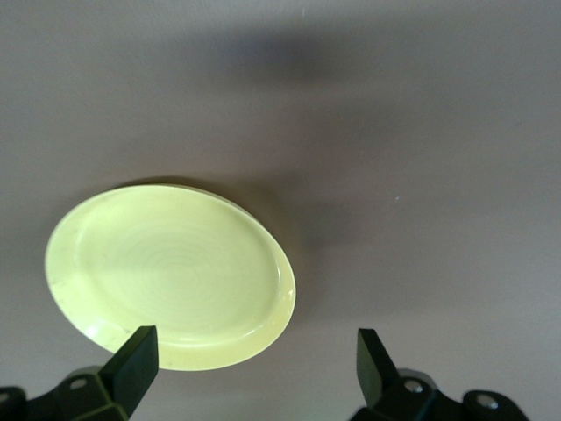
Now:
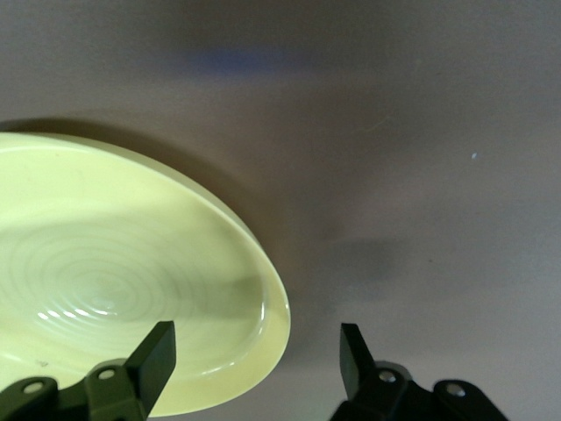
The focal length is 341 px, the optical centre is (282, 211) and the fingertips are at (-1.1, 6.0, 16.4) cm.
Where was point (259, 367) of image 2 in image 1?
[273, 332]
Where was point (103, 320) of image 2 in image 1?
[174, 298]
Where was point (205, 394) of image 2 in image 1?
[238, 353]
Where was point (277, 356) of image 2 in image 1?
[284, 324]
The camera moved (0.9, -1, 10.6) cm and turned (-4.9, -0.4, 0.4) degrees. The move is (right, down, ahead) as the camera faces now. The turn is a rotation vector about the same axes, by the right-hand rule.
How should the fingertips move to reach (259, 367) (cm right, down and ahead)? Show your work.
In image 1: (273, 332)
Lens distortion: small
Corrected for the turn = (273, 332) rotated by (4.9, 0.4, -0.4) degrees = (276, 300)
Disparity in y = 300 - 367 = -67 px
Pixels from centre = 300 - 211 = 89 px
Depth = (focal length * move down - pixels from centre * move ahead) / disparity = (341 * (-1) - 89 * 10.6) / (-67) = (-341 - 943.4) / (-67) = -1284.4 / (-67) = 19.2 cm
Right of the camera = (x - centre x) * depth / focal length = (259 - 282) * 19.2 / 341 = -1.3 cm
Down from the camera = (y - centre y) * depth / focal length = (367 - 211) * 19.2 / 341 = 8.8 cm
From the fingertips = (right, down, depth) - fingertips = (-1.3, 8.8, 19.2) - (-1.1, 6.0, 16.4) = (-0.2, 2.8, 2.8) cm
Is that point where the fingertips would close? no
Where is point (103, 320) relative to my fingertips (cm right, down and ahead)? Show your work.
In image 1: (174, 298)
Lens distortion: small
Corrected for the turn = (174, 298) rotated by (4.9, 0.4, -0.4) degrees = (179, 268)
Disparity in x = 179 - 103 = 76 px
Pixels from centre = 179 - 282 = -103 px
Depth = (focal length * move right - pixels from centre * move ahead) / disparity = (341 * 0.9 - (-103) * 10.6) / 76 = (306.9 - (-1091.8)) / 76 = 1398.7 / 76 = 18.4 cm
Right of the camera = (x - centre x) * depth / focal length = (103 - 282) * 18.4 / 341 = -9.7 cm
Down from the camera = (y - centre y) * depth / focal length = (320 - 211) * 18.4 / 341 = 5.9 cm
From the fingertips = (right, down, depth) - fingertips = (-9.7, 5.9, 18.4) - (-1.1, 6.0, 16.4) = (-8.6, -0.1, 2.0) cm
Is that point where the fingertips would close? no
